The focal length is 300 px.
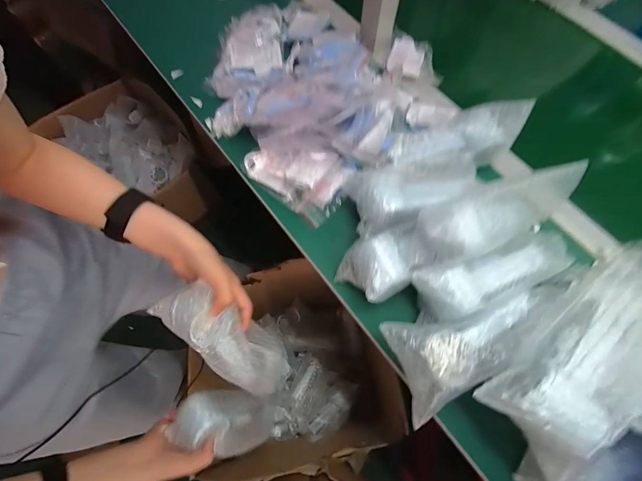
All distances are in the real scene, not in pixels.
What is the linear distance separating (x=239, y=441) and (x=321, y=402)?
0.251 m

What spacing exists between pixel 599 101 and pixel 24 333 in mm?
1078

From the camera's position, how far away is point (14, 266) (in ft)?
1.175

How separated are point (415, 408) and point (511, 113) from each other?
14.42 inches

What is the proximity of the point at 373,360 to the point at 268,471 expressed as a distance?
0.417m

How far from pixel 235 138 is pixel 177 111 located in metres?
0.697

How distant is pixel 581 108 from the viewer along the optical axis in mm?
685

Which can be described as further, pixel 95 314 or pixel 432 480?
pixel 432 480

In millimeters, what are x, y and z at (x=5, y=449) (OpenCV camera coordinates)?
(-409, 271, 390)

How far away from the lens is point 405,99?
0.483 meters

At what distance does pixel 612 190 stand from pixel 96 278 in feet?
3.468

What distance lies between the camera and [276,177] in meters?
0.429

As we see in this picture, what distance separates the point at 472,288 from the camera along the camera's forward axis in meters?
0.338

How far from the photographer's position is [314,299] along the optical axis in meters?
1.011

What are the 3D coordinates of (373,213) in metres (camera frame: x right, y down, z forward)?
(0.064, -0.033, 0.368)

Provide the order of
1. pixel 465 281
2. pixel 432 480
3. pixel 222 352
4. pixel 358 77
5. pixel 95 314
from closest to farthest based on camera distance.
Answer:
1. pixel 465 281
2. pixel 222 352
3. pixel 358 77
4. pixel 95 314
5. pixel 432 480

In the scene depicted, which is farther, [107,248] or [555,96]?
[555,96]

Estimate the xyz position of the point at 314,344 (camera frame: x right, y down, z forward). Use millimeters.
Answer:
(-21, 322, 929)

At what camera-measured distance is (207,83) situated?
490 mm

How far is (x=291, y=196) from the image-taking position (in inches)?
16.96

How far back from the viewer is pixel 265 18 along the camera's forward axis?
0.515m

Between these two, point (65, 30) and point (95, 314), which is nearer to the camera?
point (95, 314)

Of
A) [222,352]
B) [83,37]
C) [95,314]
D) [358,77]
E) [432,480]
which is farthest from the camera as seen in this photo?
[83,37]
